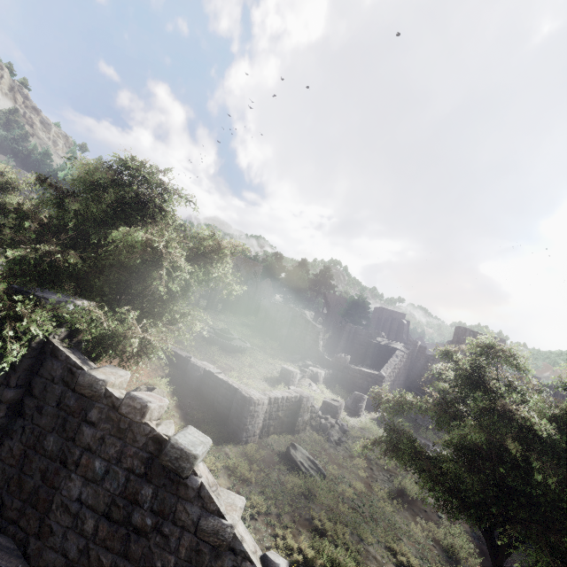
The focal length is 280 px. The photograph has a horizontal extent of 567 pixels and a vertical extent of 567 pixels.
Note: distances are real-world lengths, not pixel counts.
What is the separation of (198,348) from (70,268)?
18865mm

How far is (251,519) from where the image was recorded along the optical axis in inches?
415

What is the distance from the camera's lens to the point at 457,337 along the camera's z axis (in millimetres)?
38000

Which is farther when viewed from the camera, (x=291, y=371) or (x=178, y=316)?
(x=291, y=371)

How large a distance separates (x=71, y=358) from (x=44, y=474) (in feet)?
7.83

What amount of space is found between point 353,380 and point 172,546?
29539 mm

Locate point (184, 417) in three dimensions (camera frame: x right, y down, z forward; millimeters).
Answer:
(-5164, 7016, 14820)

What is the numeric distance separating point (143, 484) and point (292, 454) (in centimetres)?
1136

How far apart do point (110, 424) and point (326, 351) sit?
39.9 m

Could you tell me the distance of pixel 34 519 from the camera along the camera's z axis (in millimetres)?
5820

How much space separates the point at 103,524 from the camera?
5.60 meters

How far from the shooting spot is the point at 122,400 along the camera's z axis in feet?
19.6

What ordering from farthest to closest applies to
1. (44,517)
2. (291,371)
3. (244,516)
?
(291,371)
(244,516)
(44,517)

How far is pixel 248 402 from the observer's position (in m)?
14.9

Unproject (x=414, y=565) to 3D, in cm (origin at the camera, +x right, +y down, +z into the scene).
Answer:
(521, 1124, 1130)

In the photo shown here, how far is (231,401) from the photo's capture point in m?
16.2

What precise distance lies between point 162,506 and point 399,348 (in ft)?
114

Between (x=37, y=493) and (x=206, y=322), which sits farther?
(x=206, y=322)

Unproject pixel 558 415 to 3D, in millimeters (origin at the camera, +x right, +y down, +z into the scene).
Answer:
(8066, 3858, 8312)

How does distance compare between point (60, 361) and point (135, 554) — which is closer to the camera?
point (135, 554)

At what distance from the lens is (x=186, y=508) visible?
5426mm

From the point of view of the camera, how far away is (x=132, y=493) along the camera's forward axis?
5.61m

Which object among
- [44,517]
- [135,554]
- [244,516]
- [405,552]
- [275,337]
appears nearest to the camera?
[135,554]
